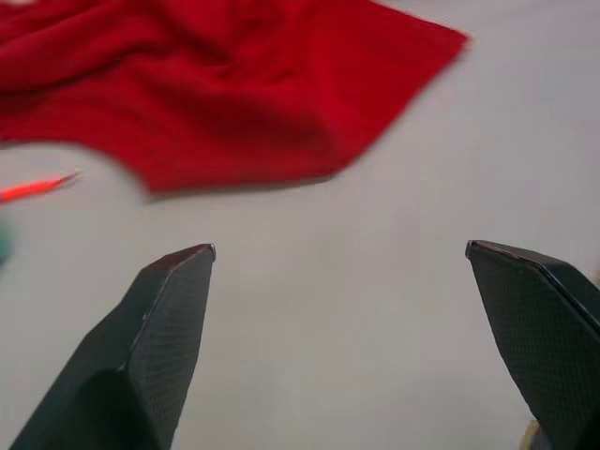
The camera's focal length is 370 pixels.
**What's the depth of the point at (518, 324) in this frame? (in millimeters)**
Roughly 77 millimeters.

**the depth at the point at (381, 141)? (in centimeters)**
Roughly 20 centimeters.

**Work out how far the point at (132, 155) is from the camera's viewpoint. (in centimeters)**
The camera is 21 centimeters from the point at (132, 155).

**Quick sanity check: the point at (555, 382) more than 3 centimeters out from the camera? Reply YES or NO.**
YES.

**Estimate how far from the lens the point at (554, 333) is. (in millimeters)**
I'd say 67 millimeters.

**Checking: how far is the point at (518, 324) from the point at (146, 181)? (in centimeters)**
Around 19 centimeters, point to point.

